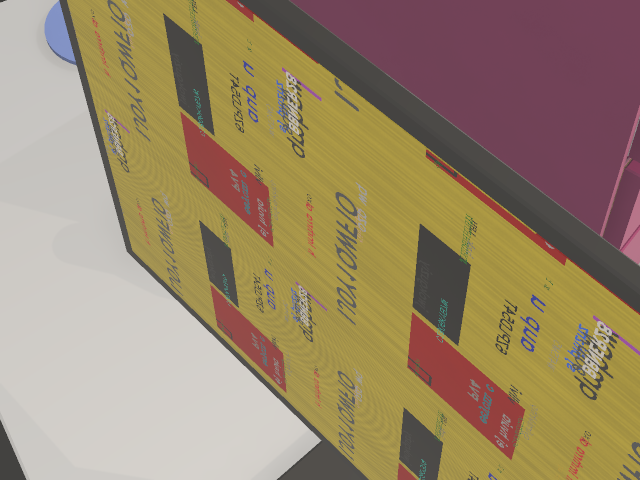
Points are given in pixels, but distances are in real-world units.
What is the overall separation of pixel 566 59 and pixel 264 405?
0.299 meters

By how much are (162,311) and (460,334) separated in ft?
1.308

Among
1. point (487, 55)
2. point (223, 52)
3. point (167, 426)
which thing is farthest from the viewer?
point (167, 426)

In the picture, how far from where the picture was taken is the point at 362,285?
0.498 m

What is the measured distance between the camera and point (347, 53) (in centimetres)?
40.4

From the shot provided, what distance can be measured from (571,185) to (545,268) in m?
0.335

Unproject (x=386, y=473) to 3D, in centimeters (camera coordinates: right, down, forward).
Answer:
(3.4, 12.0, 62.0)

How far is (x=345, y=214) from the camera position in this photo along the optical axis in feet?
1.540

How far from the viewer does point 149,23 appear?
504mm

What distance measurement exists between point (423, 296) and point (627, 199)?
0.275 metres

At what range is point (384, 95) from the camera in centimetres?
39.4

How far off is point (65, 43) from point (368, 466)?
1.576 ft

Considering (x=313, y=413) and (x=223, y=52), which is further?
(x=313, y=413)

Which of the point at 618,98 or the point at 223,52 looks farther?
the point at 618,98

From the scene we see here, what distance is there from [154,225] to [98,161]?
0.792 ft

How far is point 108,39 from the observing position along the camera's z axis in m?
0.552

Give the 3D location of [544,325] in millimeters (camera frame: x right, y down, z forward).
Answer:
(75, 29, 402)

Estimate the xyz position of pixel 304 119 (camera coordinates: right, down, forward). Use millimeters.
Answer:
(-6, -45, 447)

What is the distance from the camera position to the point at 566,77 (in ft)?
2.108

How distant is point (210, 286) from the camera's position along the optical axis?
2.159ft

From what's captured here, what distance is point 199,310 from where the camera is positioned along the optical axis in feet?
2.304

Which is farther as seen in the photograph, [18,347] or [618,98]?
[18,347]

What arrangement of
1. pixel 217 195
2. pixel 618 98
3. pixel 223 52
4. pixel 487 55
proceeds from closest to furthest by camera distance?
pixel 223 52, pixel 217 195, pixel 618 98, pixel 487 55
